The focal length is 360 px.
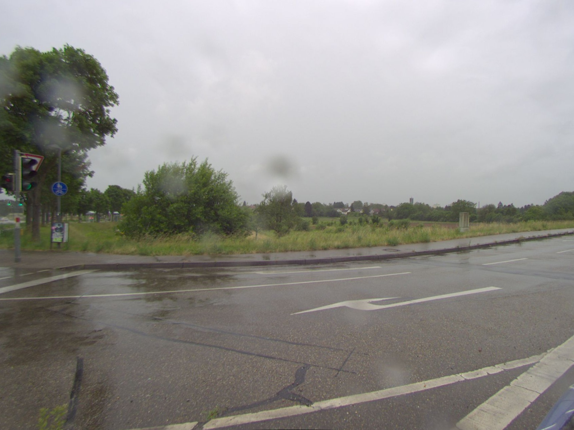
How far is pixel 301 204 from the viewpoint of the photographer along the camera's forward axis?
1948 inches

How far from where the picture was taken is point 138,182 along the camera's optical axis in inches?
965

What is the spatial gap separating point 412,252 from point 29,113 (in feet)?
57.3

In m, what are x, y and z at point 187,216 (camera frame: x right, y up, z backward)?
(-6.10, -0.08, -22.03)

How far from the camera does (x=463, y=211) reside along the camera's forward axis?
78.3 feet

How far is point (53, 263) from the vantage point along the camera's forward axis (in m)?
11.8

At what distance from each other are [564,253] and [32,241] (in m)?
24.3

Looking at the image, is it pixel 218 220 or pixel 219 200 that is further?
pixel 219 200

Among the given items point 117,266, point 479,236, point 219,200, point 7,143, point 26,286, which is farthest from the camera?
point 219,200

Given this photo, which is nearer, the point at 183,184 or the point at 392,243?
the point at 392,243

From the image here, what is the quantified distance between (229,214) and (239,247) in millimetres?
8025

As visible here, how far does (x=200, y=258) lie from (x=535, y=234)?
20.8m

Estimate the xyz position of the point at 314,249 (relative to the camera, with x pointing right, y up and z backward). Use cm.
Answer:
(110, -134, -1451)

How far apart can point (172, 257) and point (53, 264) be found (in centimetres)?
370

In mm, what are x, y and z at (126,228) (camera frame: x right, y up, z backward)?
(-9757, -802, -21938)

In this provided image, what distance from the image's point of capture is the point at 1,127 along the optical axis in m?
15.0

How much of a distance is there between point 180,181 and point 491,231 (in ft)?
65.7

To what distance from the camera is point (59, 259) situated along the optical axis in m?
12.5

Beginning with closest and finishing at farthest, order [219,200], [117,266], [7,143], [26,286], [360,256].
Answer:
[26,286]
[117,266]
[360,256]
[7,143]
[219,200]

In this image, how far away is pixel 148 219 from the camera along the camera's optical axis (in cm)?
2120

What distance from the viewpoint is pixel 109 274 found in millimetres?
9854

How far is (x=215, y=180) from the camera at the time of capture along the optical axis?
23.3 meters

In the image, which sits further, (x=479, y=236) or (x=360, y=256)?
(x=479, y=236)
